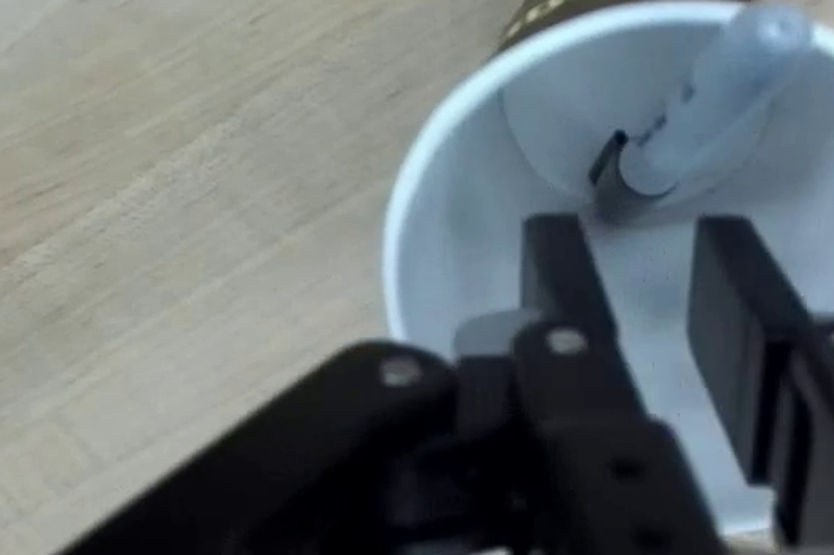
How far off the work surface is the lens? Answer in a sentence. The camera is at 262 millimeters.
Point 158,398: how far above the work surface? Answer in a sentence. It's 0 millimeters up.
